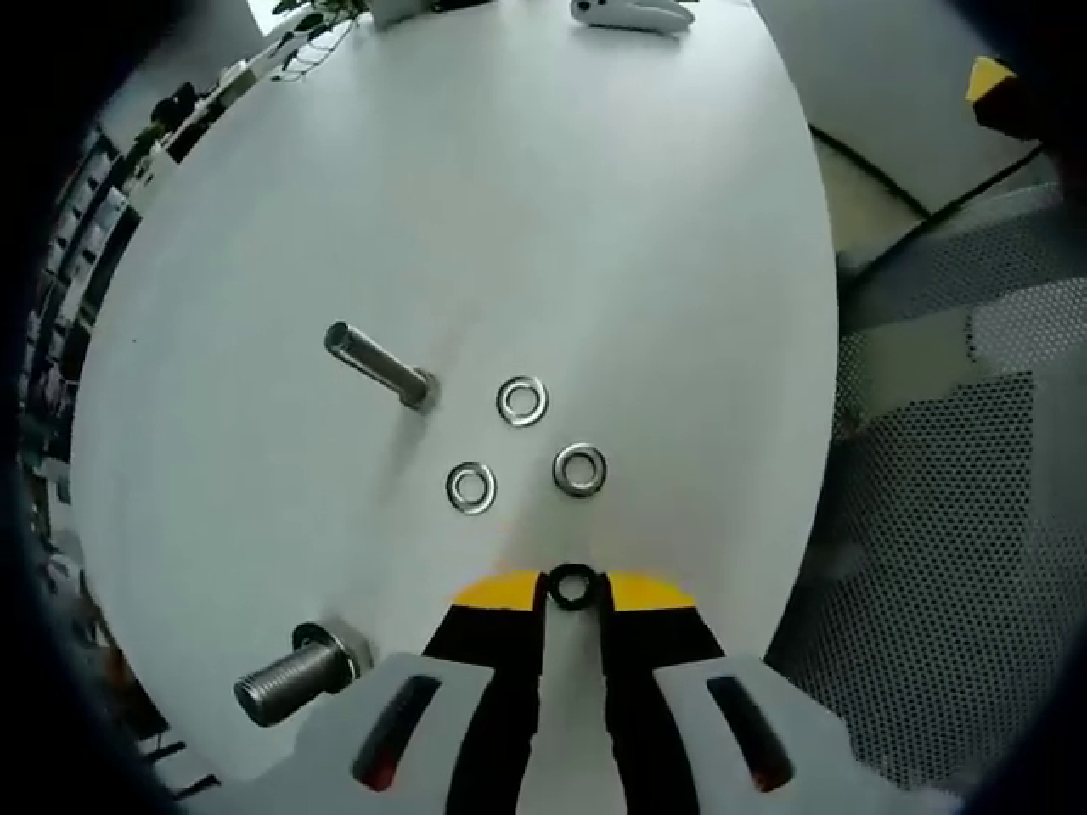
Turned a quarter turn clockwise, would the washer at (580, 450) sit above the short metal cylinder at (345, 340) in the picture? -> no
Drawing a vertical divider line midway between the washer at (580, 450) and the short metal cylinder at (345, 340), which side of it is the short metal cylinder at (345, 340) on, left or right? -> left
